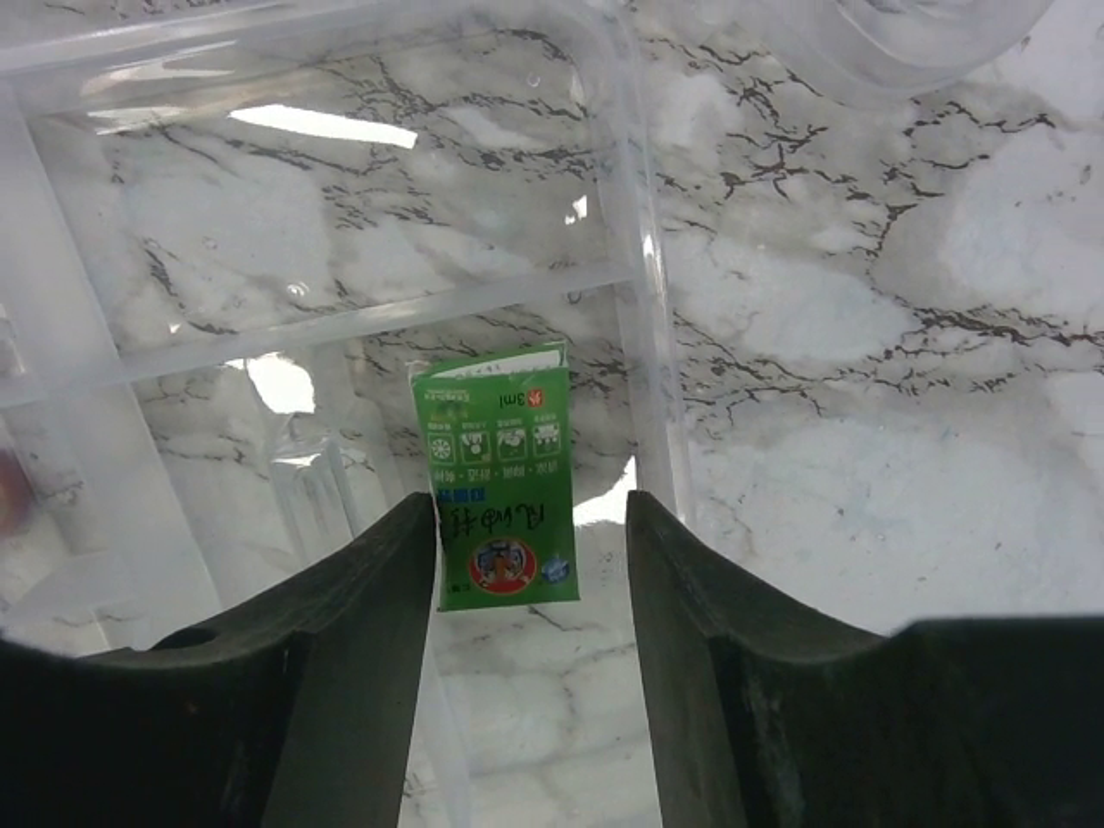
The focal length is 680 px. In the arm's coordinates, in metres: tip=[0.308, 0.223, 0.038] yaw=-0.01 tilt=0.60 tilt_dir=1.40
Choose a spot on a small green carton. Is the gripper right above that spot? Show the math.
Small green carton: at (497, 449)
Spot straight below the gripper: (529, 506)
Error right in the image ≈ -0.006 m
Error up in the image ≈ 0.014 m
Image right, in the arm's axes = (cos(yaw), sin(yaw)) = (cos(-0.01), sin(-0.01)) = (1.000, -0.010)
Image up, in the arm's axes = (-sin(yaw), cos(yaw)) = (0.010, 1.000)
Move = error right * image right + error up * image up = -0.006 * (1.000, -0.010) + 0.014 * (0.010, 1.000) = (-0.006, 0.014) m
Goal = tip + move = (0.308, 0.223) + (-0.006, 0.014) = (0.302, 0.237) m
Length of the move = sqrt((-0.006)^2 + 0.014^2) = 0.015 m
Lined up (within 0.02 m)? 0.015 < 0.02, so yes
